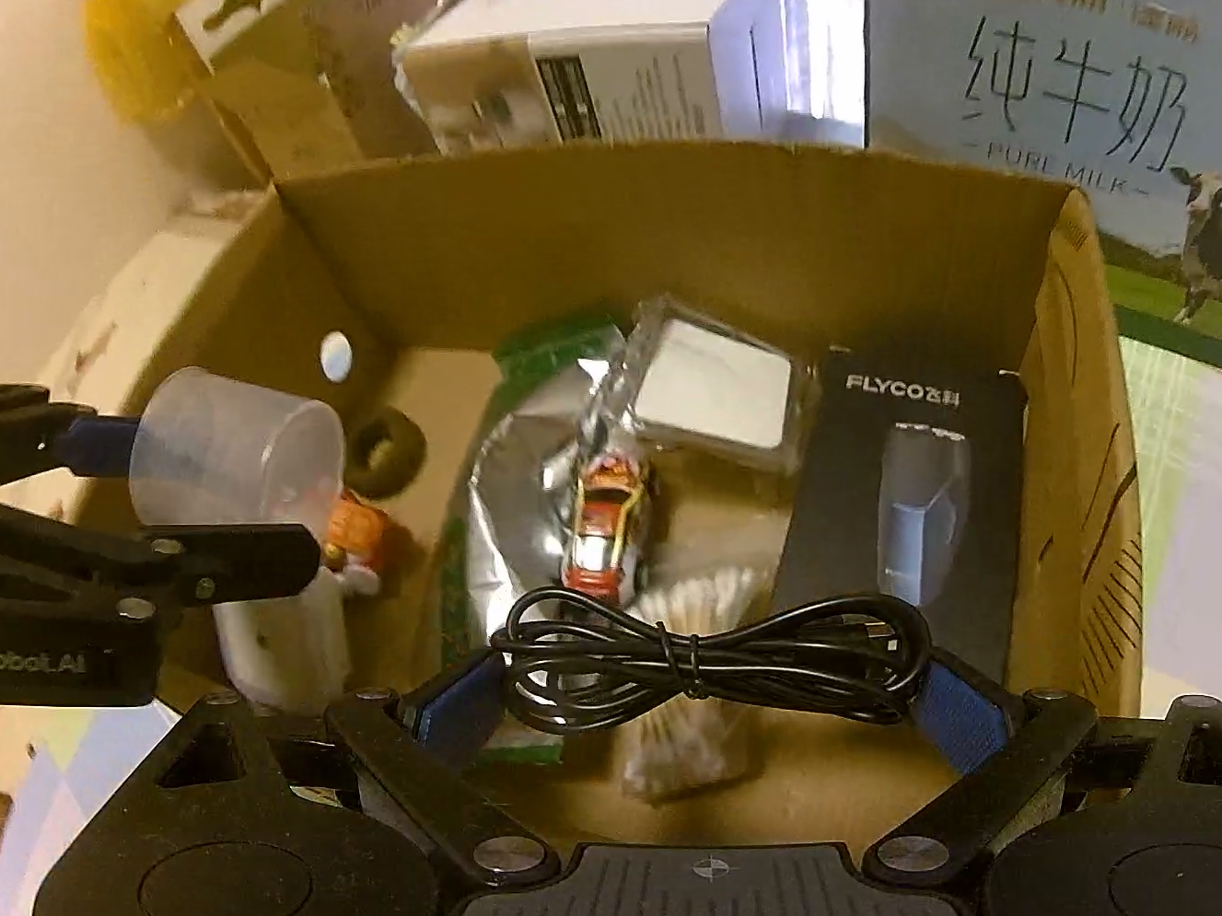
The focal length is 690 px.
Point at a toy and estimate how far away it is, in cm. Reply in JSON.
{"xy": [611, 499], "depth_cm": 25.6}
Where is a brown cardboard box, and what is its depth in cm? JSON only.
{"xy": [811, 250], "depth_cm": 23.4}
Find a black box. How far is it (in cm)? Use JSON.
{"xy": [913, 458], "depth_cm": 23.3}
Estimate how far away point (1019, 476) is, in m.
0.225
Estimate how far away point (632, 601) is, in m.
0.247
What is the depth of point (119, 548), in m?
0.097
